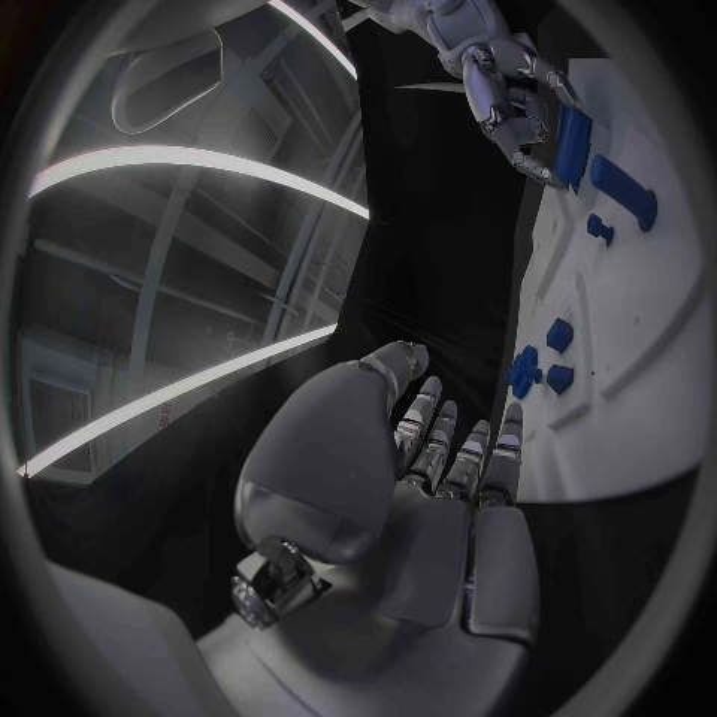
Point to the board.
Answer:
[626, 342]

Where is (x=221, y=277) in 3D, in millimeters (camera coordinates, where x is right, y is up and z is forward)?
(-1495, 706, 1795)

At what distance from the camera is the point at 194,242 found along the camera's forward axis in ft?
4.783

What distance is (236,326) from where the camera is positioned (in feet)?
6.865

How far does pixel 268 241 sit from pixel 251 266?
300mm

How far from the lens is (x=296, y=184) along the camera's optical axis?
149.7cm

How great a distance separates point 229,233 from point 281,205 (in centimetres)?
64.1

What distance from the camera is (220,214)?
1.575 meters

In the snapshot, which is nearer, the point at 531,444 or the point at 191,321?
the point at 531,444

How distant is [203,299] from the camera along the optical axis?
5.682 feet

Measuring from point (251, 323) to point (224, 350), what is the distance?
0.419 meters

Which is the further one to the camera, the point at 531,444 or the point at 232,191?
the point at 232,191

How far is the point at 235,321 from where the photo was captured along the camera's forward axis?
2065mm

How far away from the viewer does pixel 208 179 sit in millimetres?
1357

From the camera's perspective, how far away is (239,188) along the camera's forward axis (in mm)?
1617

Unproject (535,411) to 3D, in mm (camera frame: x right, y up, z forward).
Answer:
(172, -41, 154)

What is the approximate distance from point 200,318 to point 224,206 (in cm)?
99.0
